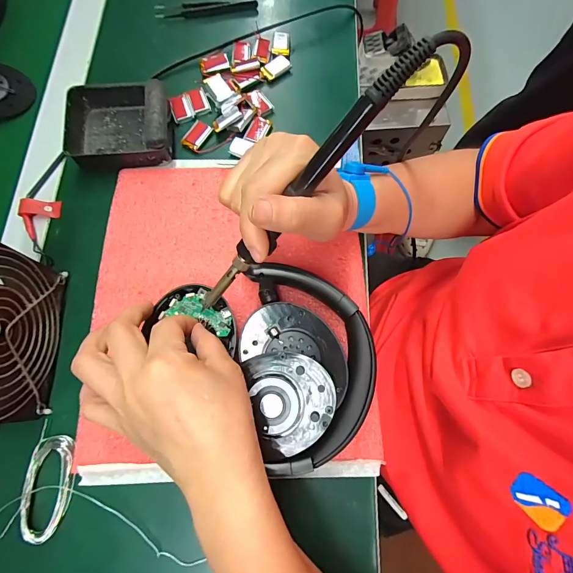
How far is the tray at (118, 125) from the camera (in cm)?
33.3
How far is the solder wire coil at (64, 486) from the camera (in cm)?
25.2
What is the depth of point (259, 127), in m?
0.347
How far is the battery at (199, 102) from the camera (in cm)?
36.1
